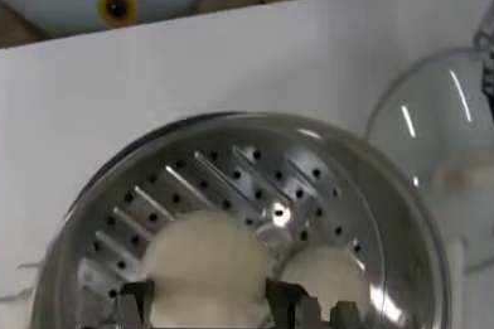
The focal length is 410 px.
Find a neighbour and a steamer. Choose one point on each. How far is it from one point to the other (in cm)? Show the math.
Neighbour: at (325, 277), depth ≈ 32.0 cm
Steamer: at (376, 228), depth ≈ 34.8 cm
Offset across the image ≈ 6.3 cm
Depth offset = 34.8 - 32.0 = 2.8 cm
Total distance = sqrt(offset across the image^2 + depth offset^2) = sqrt(6.3^2 + 2.8^2) = 6.9 cm
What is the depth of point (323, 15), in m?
0.474
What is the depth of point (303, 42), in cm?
47.5
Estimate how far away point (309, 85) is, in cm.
48.2
